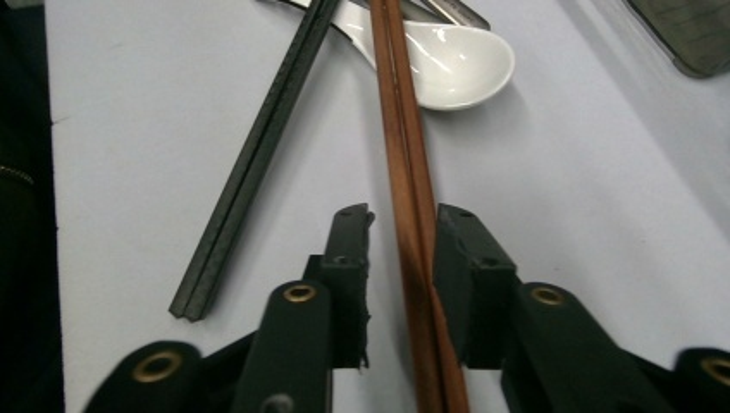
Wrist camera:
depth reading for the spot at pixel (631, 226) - 13.7 cm.
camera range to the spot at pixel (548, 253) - 13.4 cm.
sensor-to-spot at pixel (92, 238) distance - 14.0 cm.
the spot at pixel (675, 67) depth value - 16.4 cm.
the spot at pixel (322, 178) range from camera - 14.7 cm.
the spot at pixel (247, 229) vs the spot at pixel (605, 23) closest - The spot at pixel (247, 229).
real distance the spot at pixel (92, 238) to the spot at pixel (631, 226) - 20.1 cm.
